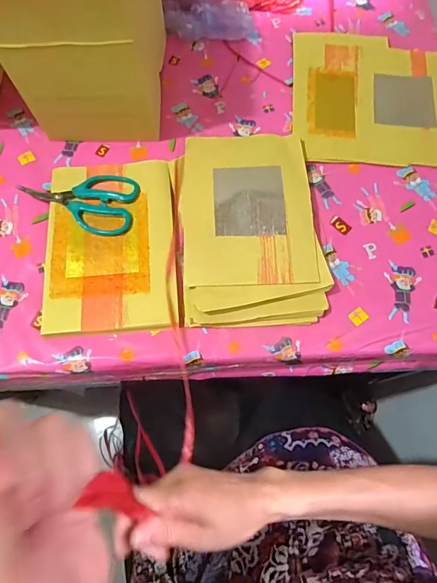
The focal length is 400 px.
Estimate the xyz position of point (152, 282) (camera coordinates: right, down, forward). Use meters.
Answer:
(-0.082, -0.011, 0.490)

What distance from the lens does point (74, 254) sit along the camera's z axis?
50.3 cm

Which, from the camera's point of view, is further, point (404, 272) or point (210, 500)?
point (404, 272)

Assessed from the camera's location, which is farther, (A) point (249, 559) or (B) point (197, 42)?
(B) point (197, 42)

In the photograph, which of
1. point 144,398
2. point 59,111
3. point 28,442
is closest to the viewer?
point 28,442

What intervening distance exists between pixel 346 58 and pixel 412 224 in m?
0.306

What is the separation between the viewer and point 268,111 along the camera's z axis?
1.970 feet

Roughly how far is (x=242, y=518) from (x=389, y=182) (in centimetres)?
46.4

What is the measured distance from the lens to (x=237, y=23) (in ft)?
2.047

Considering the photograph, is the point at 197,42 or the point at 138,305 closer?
the point at 138,305

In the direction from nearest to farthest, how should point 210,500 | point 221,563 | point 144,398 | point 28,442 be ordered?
point 28,442, point 210,500, point 221,563, point 144,398

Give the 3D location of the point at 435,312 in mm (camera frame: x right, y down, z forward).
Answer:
(270, 26, 493)

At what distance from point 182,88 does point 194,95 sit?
0.022 m

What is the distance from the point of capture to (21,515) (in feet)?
0.518

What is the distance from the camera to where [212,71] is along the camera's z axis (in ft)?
2.039

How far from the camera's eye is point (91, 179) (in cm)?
53.5

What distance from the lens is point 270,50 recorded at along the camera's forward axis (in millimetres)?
641

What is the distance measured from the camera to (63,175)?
54.0 cm

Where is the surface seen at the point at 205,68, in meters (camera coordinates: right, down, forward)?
(-0.021, -0.356, 0.624)

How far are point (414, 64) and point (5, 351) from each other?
731 millimetres

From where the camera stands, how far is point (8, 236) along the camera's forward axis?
525mm

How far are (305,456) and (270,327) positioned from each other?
0.727ft

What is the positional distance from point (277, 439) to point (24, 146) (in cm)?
56.6
